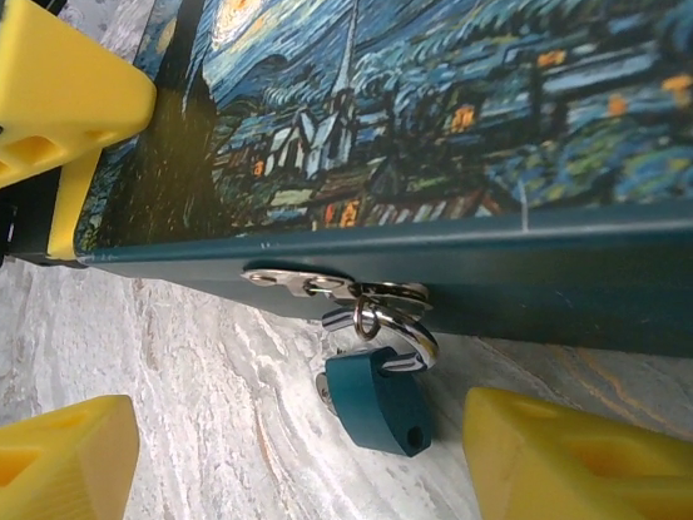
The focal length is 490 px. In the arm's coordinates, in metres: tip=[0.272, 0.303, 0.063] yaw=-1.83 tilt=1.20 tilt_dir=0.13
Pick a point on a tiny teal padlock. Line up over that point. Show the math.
Tiny teal padlock: pixel (380, 411)
Spot straight below the gripper: (378, 432)
Gap right in the image ~ 0.005 m
Gap up in the image ~ 0.003 m
Image right, in the arm's axes = (cos(yaw), sin(yaw)) = (cos(-1.83), sin(-1.83)) = (-0.256, -0.967)
Image up, in the arm's axes = (-sin(yaw), cos(yaw)) = (0.967, -0.256)
Move = gap right * image right + gap up * image up = 0.005 * (-0.256, -0.967) + 0.003 * (0.967, -0.256) = (0.002, -0.006) m
New position = tip + move = (0.272, 0.303) + (0.002, -0.006) = (0.274, 0.297) m
Distance to move = sqrt(0.002**2 + (-0.006)**2) = 0.006 m
Lined up before the move (within 0.02 m)? 0.006 < 0.02, so yes
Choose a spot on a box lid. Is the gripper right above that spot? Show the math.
Box lid: pixel (455, 79)
Spot straight below the gripper: (378, 432)
Gap right in the image ~ 0.056 m
Gap up in the image ~ 0.024 m
Image right, in the arm's axes = (cos(yaw), sin(yaw)) = (cos(-1.83), sin(-1.83)) = (-0.256, -0.967)
Image up, in the arm's axes = (-sin(yaw), cos(yaw)) = (0.967, -0.256)
Move = gap right * image right + gap up * image up = 0.056 * (-0.256, -0.967) + 0.024 * (0.967, -0.256) = (0.009, -0.060) m
New position = tip + move = (0.272, 0.303) + (0.009, -0.060) = (0.281, 0.243) m
Distance to move = sqrt(0.009**2 + (-0.060)**2) = 0.061 m
Lined up (within 0.02 m)? 0.061 >= 0.02, so no
